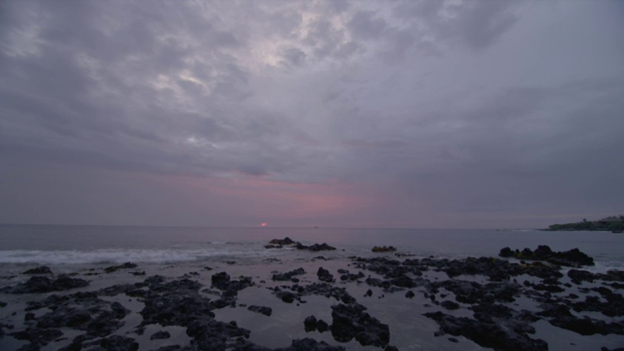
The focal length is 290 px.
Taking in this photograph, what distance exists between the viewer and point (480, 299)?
18203mm

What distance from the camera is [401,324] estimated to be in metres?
13.9

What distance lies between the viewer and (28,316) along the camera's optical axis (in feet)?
45.1

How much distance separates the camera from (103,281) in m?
23.3

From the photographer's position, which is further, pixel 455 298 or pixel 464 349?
pixel 455 298

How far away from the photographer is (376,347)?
36.9 ft

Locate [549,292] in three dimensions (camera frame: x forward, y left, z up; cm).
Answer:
(2009, -1667, -823)

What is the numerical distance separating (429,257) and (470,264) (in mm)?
12239

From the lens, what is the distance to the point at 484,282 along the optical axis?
24.8 meters

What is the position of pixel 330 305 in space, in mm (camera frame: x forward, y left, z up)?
(17359, -1123, -7860)

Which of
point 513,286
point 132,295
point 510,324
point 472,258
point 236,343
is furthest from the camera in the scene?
point 472,258

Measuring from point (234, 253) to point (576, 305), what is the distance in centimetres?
4306

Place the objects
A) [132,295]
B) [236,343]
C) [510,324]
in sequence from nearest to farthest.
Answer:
[236,343]
[510,324]
[132,295]

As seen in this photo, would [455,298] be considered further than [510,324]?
Yes

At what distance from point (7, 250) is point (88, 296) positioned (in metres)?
40.1

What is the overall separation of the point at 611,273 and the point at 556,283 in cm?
1021

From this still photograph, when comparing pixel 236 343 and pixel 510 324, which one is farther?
pixel 510 324

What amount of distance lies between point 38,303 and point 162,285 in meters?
6.69

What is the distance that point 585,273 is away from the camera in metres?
27.8

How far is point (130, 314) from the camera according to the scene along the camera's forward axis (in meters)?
14.7

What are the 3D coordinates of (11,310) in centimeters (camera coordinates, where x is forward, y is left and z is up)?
(1526, 1602, -719)

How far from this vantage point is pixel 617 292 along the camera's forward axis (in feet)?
69.3

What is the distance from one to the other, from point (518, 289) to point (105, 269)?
36235 millimetres
